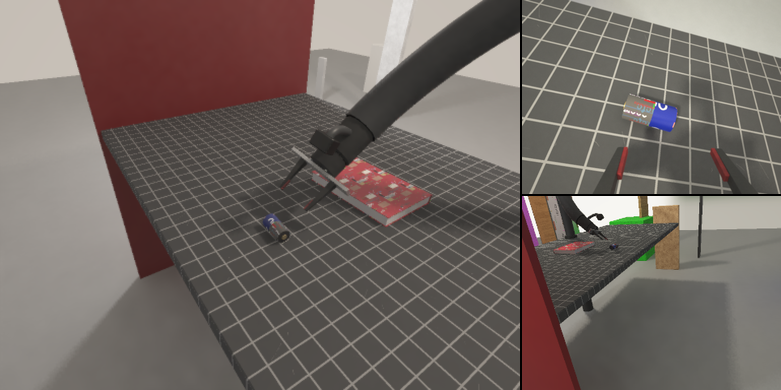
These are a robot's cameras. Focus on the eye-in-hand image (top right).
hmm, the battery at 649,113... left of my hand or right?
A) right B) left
B
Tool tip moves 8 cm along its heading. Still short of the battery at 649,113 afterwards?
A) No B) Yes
A
